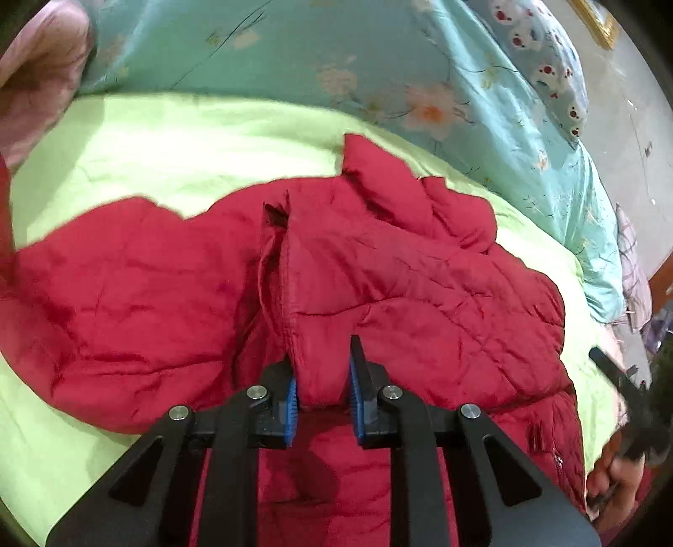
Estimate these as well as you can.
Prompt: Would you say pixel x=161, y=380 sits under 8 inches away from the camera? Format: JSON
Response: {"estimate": true}

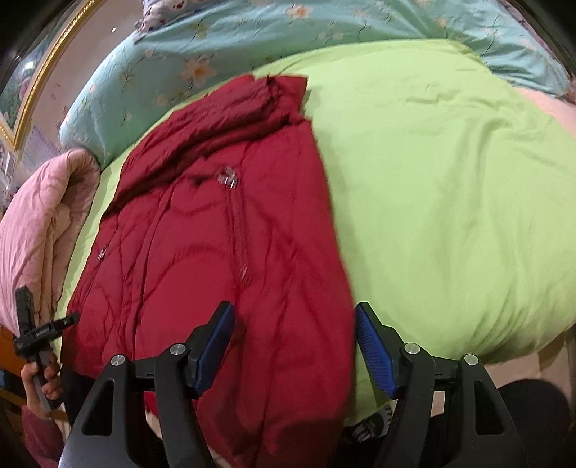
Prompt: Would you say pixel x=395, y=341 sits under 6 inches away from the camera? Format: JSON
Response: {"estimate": true}

